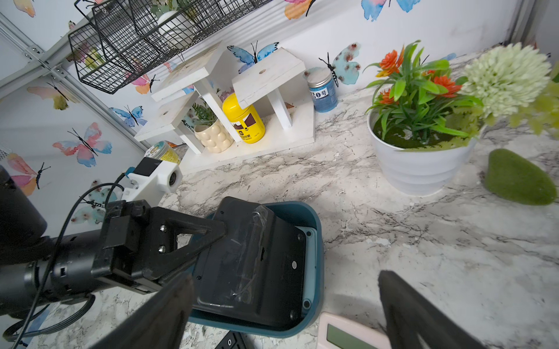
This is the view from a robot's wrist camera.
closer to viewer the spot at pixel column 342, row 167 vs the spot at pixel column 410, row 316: the spot at pixel column 410, row 316
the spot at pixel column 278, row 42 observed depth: 19.6 inches
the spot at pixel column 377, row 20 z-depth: 17.1 inches
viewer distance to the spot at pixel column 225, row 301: 7.6 inches
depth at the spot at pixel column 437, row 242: 10.4 inches
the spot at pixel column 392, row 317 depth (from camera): 3.4 inches
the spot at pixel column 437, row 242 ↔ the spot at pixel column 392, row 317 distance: 9.5 inches
